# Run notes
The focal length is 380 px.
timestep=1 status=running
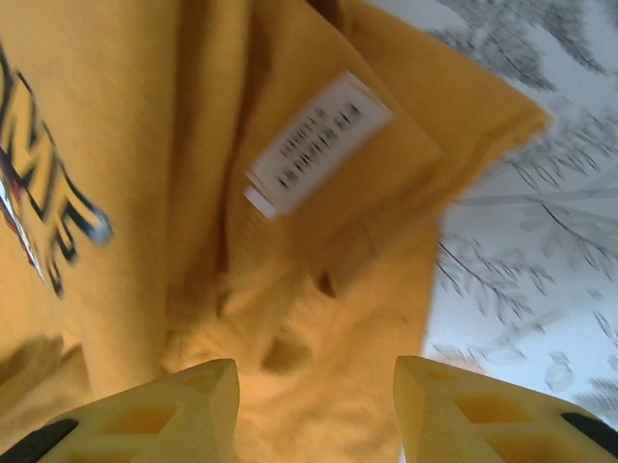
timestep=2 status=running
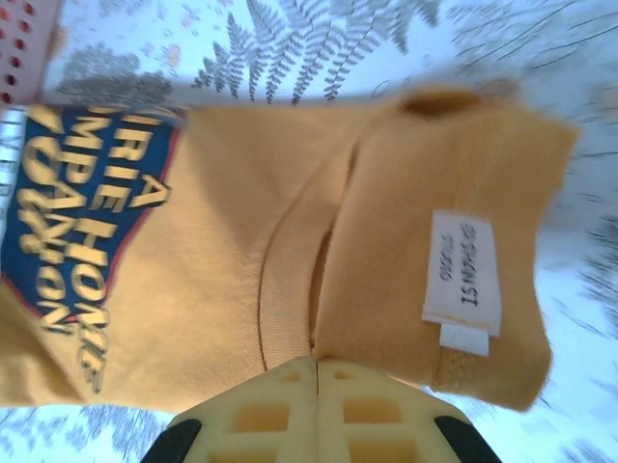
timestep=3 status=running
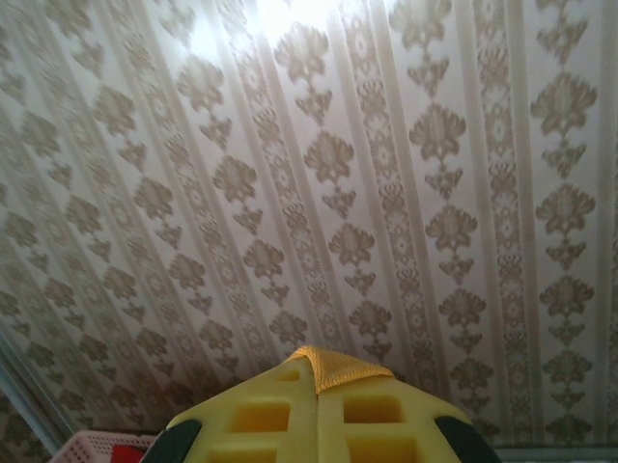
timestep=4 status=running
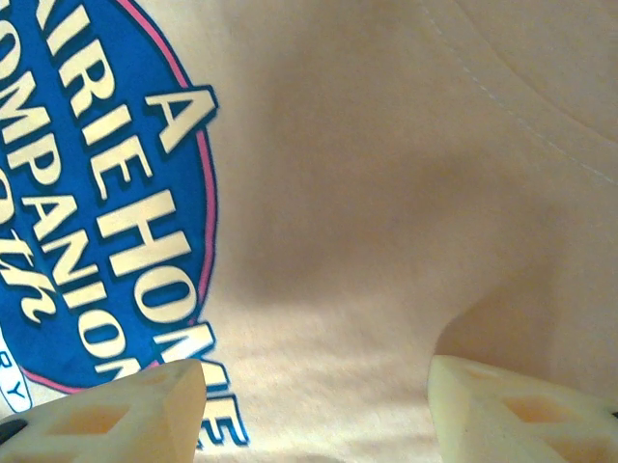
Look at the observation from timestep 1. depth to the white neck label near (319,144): 3.8 inches
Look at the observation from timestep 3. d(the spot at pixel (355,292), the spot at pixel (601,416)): 17.8 inches
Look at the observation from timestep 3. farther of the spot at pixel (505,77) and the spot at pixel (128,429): the spot at pixel (128,429)
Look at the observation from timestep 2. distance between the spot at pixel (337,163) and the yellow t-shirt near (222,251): 2.5 inches
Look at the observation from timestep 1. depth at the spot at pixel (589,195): 4.4 inches
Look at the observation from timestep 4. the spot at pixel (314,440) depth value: 4.4 inches
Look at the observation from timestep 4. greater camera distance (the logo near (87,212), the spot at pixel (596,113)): the logo near (87,212)
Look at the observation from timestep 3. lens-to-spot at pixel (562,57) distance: 16.5 inches
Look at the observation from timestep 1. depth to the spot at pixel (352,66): 3.7 inches
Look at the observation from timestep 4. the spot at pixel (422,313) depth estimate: 3.7 inches
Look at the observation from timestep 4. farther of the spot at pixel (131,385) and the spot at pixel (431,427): the spot at pixel (431,427)
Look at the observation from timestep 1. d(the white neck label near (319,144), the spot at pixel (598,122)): 3.4 inches
